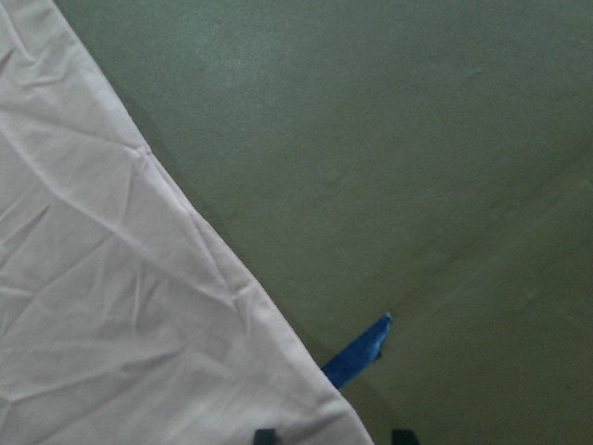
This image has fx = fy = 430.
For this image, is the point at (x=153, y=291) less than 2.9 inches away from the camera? Nope.
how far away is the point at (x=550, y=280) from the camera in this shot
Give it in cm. 16 centimeters.
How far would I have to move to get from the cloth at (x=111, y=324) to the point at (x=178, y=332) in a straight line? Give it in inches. 1 inch.
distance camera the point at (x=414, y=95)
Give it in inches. 7 inches.
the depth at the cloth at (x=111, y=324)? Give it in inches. 7 inches.
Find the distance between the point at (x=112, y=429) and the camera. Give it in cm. 16 centimeters.
